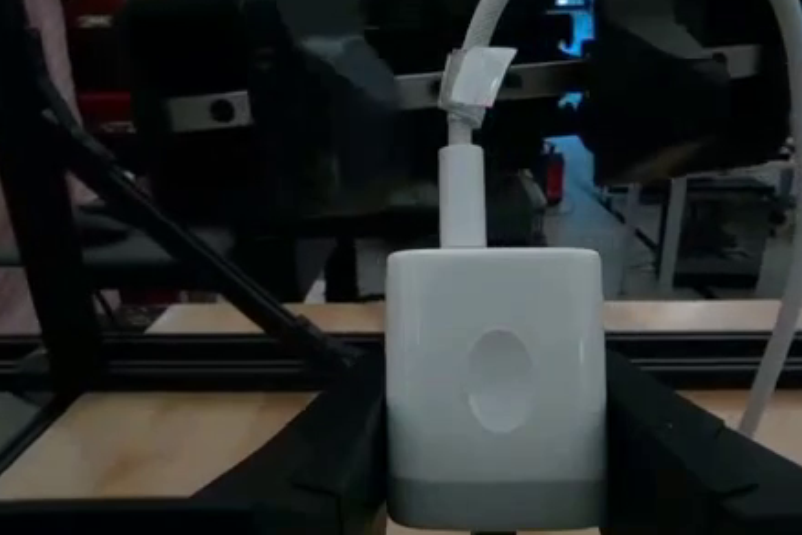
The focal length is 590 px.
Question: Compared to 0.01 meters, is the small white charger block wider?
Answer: Yep.

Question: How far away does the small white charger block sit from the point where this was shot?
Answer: 0.086 meters.

